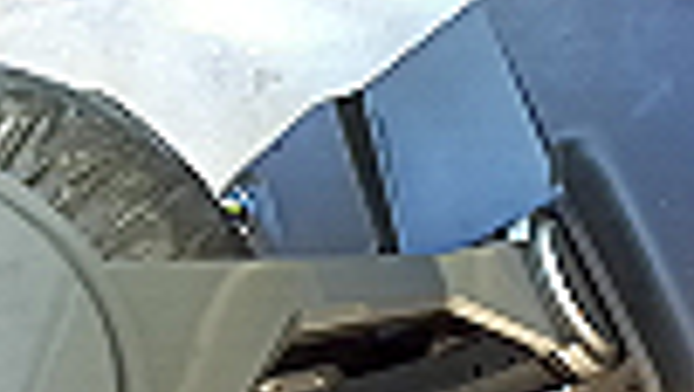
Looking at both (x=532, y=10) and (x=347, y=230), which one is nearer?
(x=532, y=10)

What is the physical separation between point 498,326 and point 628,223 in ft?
0.495

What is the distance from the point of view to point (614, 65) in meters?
0.445

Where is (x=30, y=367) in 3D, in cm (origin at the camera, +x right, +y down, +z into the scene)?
(-7.3, 4.1, 15.5)

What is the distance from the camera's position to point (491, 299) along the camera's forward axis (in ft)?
1.111

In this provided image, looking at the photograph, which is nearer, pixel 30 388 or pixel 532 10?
pixel 30 388

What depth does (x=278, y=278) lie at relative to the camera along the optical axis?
0.220 m

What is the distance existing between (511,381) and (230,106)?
2.820ft

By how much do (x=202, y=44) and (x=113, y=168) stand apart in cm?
97.6

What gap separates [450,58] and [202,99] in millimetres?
730

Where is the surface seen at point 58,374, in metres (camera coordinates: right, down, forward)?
(-0.069, 0.044, 0.159)

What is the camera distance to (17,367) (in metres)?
0.154

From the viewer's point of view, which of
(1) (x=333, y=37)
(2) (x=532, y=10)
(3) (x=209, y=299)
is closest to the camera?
(3) (x=209, y=299)

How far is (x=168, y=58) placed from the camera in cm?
129.4

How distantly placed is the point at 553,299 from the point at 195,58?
99.5 centimetres

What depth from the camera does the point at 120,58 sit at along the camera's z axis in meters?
1.407

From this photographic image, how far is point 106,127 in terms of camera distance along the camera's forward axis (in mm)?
307

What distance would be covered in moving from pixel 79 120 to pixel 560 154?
324 millimetres

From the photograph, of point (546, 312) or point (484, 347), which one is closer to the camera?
point (484, 347)

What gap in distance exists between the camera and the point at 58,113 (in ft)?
0.997

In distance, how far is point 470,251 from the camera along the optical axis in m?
0.351

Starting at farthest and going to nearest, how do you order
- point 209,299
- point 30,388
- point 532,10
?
1. point 532,10
2. point 209,299
3. point 30,388

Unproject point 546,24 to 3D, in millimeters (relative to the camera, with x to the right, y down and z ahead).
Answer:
(160, -138, 488)
